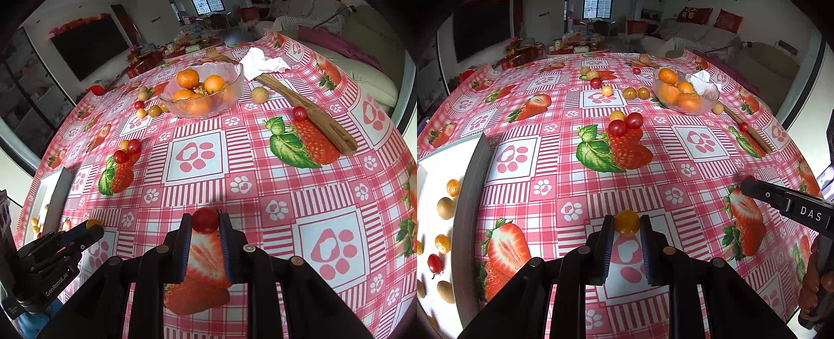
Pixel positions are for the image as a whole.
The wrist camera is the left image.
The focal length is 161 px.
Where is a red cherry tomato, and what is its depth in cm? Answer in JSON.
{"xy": [205, 219], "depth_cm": 11.3}
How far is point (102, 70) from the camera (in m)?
1.92
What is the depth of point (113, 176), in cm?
21.6
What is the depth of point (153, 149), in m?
0.21
